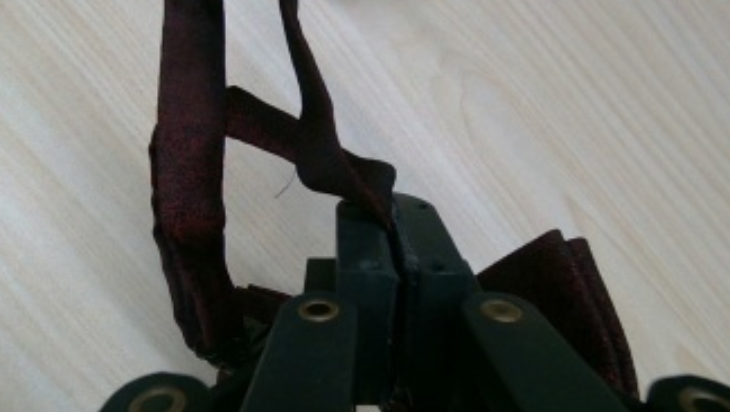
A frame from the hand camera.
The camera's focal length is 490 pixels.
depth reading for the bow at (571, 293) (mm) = 90
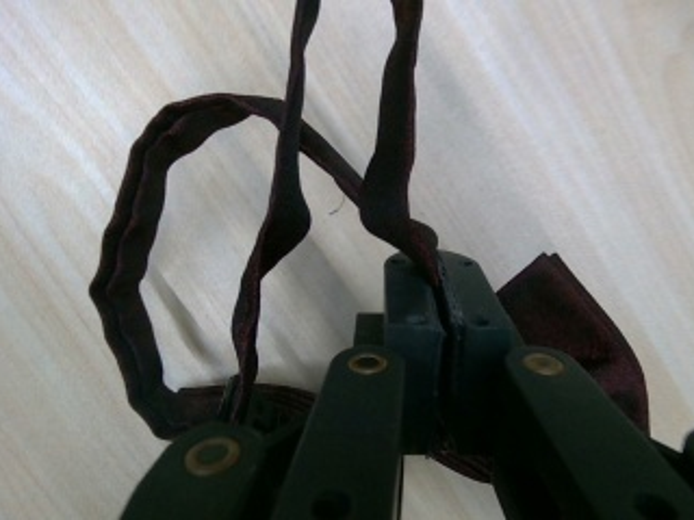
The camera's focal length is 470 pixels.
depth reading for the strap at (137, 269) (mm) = 139
